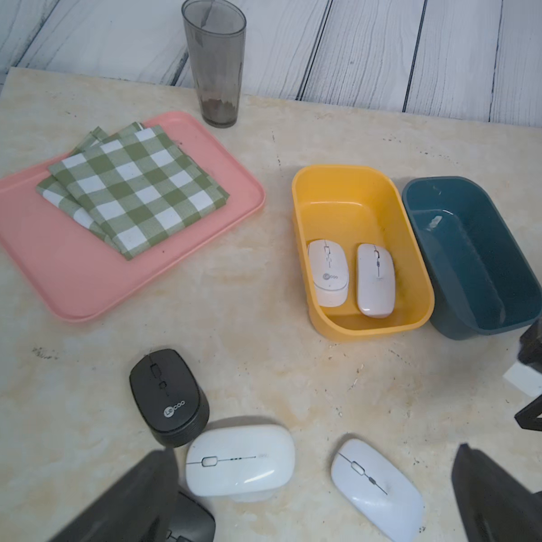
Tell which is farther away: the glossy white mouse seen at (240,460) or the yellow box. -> the yellow box
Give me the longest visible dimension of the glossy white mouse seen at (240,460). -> about 10.9 centimetres
